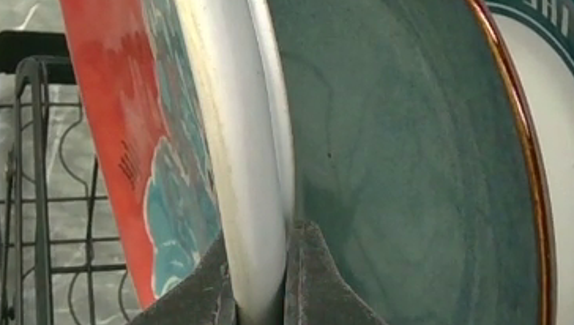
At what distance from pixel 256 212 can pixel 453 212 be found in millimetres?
91

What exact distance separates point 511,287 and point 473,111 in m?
0.042

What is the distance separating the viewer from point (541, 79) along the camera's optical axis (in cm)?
23.4

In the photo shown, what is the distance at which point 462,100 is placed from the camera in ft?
0.540

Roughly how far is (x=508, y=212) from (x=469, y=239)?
0.79 inches

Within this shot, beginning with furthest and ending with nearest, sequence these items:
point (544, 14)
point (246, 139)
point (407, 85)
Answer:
point (544, 14)
point (407, 85)
point (246, 139)

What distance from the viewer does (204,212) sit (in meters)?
0.201

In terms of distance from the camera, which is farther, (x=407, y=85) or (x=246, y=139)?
(x=407, y=85)

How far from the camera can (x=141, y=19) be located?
0.690 ft

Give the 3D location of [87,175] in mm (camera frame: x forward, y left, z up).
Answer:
(566, 164, -11)

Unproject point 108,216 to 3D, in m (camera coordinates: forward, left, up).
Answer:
(0.551, 0.143, -0.043)

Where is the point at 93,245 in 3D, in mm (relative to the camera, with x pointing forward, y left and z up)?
(532, 149, -64)

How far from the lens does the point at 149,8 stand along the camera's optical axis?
0.642 ft

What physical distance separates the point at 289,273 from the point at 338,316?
0.020 metres

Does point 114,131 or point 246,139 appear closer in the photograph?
point 246,139

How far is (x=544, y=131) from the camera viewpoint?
23.0 cm

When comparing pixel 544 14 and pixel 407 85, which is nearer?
pixel 407 85

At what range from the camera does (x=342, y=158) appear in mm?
232

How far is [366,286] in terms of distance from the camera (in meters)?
0.234

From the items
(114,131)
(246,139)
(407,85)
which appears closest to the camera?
(246,139)

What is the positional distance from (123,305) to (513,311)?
1.317 feet

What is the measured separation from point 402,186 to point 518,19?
0.088 metres

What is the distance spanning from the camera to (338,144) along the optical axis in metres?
0.233
